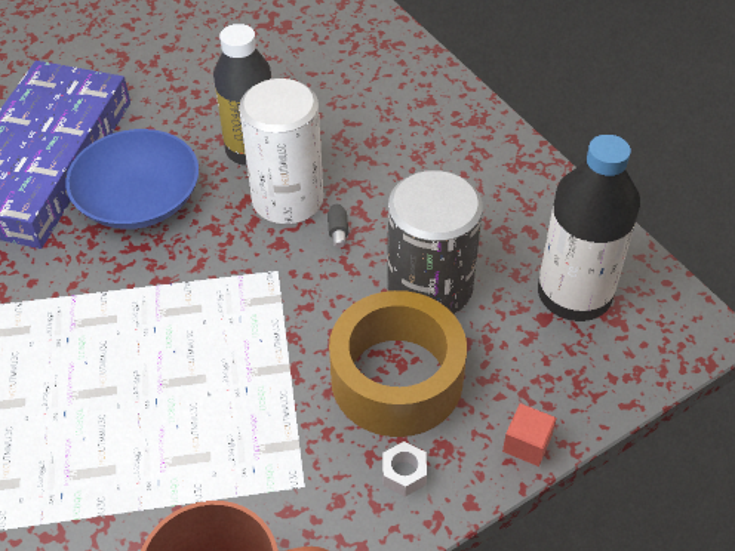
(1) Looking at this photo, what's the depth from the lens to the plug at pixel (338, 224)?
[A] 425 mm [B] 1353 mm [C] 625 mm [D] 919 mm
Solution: D
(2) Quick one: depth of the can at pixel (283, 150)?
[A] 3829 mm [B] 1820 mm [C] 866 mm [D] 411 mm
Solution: C
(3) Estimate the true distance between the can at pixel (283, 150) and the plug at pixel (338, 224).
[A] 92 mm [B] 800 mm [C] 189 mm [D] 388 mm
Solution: A
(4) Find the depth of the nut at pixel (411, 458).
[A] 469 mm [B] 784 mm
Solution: B
